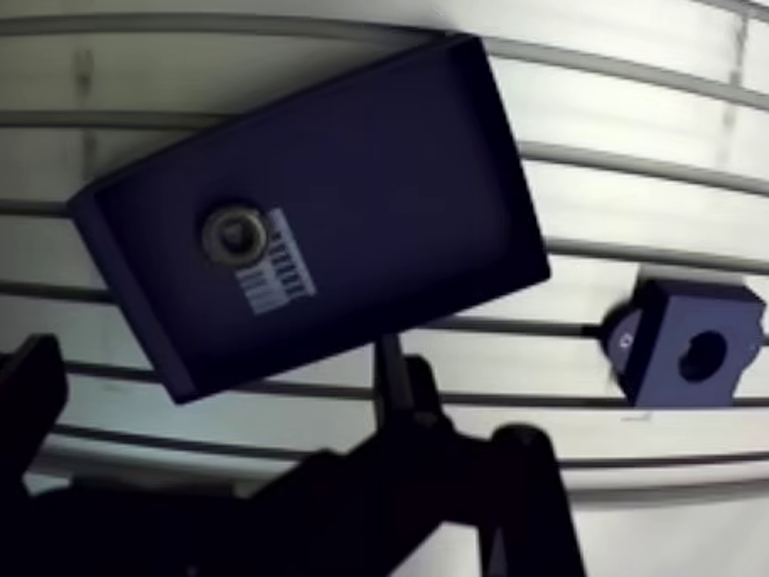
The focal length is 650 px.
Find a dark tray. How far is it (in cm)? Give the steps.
Position in the image: (375, 164)
Opposite edges: (113, 295), (515, 151)
Size in pixels = √((515 − 113)² + (295 − 151)²) = 427 px
True size ≈ 20.8 cm
Distance = focal length × true size ÷ size in pixels = 650 × 20.8 ÷ 427 = 31.7 cm
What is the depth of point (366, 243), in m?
0.327
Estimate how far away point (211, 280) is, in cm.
33.6
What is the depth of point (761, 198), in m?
0.319
